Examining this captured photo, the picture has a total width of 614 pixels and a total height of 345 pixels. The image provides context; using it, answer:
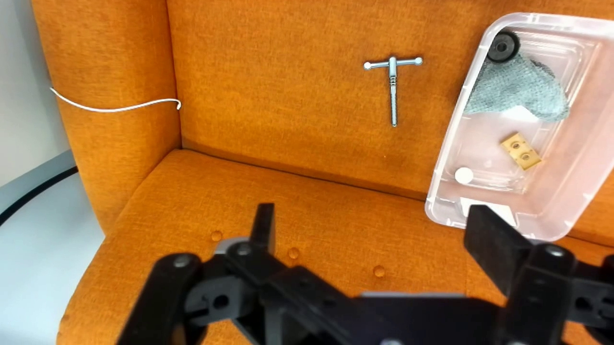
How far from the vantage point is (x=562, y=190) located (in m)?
0.698

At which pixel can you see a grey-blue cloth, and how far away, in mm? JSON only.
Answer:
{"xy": [523, 91], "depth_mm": 639}

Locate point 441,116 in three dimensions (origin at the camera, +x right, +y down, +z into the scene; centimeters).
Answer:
(28.5, -12.3, 74.8)

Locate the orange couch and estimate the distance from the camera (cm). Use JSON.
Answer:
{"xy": [288, 96], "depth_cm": 80.2}

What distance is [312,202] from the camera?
0.818m

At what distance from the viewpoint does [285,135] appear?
861mm

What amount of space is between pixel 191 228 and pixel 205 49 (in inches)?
15.92

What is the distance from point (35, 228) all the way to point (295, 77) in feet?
3.055

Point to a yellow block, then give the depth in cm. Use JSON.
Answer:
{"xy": [521, 150], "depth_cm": 73.9}

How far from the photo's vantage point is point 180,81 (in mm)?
867

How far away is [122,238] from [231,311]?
0.759 m

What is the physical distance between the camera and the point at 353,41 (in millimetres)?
708

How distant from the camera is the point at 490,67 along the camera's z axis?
0.655 meters

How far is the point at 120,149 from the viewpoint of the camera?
32.51 inches

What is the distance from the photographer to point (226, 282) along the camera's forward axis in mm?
112

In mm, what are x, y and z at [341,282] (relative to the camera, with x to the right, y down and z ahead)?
(66, 213, 690)

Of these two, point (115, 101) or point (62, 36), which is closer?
point (62, 36)

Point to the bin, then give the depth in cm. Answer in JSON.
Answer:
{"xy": [452, 129], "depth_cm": 63.9}

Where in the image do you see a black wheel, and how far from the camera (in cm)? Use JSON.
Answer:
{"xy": [502, 46], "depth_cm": 62.4}

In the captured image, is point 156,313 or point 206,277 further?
point 206,277

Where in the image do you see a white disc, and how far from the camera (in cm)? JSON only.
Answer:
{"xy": [464, 175], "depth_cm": 80.4}

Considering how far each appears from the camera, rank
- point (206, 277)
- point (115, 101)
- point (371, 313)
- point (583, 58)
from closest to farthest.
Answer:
point (371, 313) → point (206, 277) → point (583, 58) → point (115, 101)

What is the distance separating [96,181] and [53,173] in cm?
50.7
